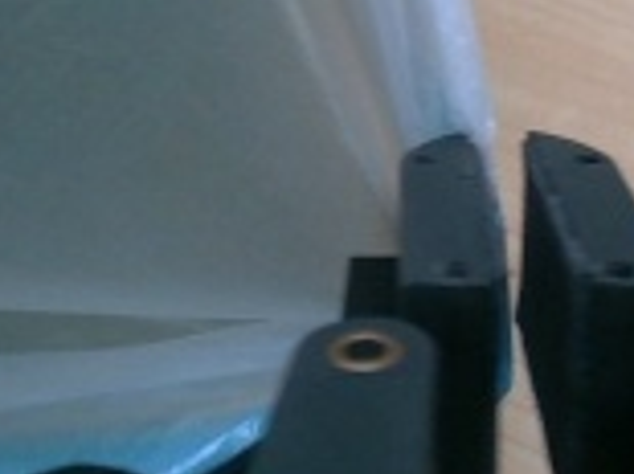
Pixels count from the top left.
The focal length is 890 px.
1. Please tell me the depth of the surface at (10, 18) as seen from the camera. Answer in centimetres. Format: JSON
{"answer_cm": 16.5}
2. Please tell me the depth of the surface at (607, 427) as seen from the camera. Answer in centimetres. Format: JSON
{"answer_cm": 7.8}
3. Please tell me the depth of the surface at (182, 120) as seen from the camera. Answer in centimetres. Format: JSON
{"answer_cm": 16.5}
